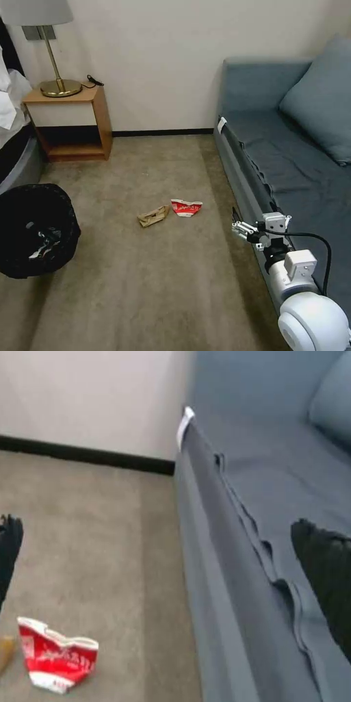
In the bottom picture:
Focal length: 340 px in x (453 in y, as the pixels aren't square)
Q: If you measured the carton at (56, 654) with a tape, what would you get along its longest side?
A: Approximately 146 mm.
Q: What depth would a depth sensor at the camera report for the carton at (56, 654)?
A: Approximately 668 mm.
